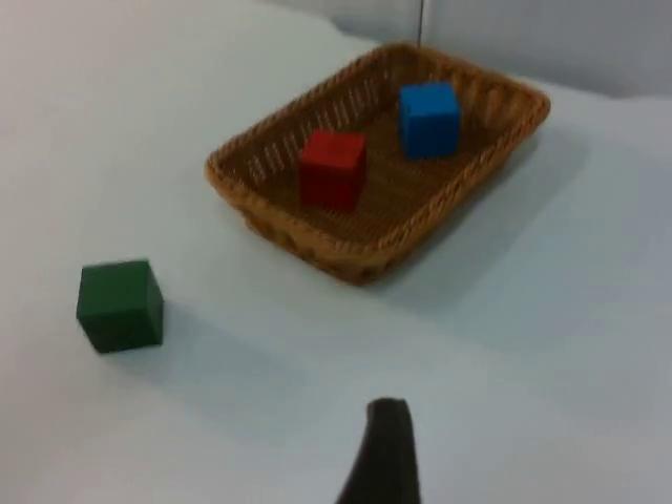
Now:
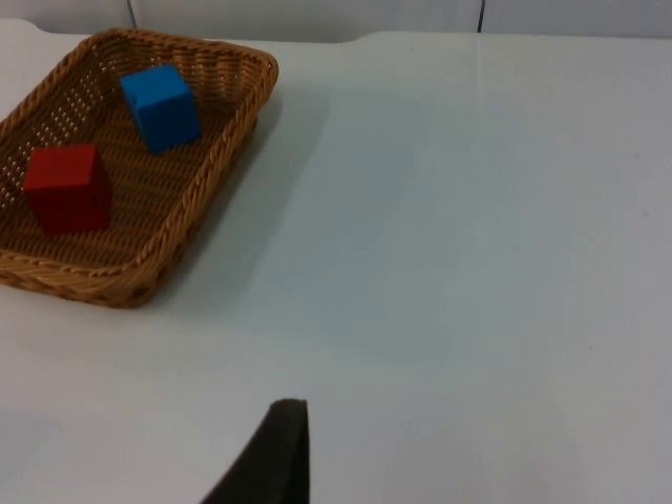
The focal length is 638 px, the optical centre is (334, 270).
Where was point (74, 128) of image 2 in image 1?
[346, 120]
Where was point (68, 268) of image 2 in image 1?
[320, 234]
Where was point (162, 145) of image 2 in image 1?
[418, 153]
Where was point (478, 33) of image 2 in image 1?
out of view
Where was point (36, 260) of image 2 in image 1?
[295, 220]
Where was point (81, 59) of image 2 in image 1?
[371, 63]
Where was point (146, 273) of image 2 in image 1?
[381, 259]
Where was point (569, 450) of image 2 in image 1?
out of view
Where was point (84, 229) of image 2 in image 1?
[333, 208]
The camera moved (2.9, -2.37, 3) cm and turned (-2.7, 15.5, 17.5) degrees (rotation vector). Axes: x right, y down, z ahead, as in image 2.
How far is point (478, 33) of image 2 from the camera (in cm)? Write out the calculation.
Same point in image 1: out of view, so can't triangulate
Depth by eye ≈ 72.2 cm
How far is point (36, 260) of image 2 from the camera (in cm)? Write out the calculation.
Same point in image 1: (295, 220)
Lens distortion: small
Corrected for the turn = (295, 220) rotated by (2.7, -15.5, -17.5) degrees = (97, 228)
Parallax in x = 97 - 36 = 61 px
Pixels from centre = 97 - 334 = -237 px
Depth = (focal length * move right - pixels from centre * move ahead) / parallax = (638 * 2.9 - (-237) * 3) / 61 = (1850.2 - (-711)) / 61 = 2561.2 / 61 = 42.0 cm
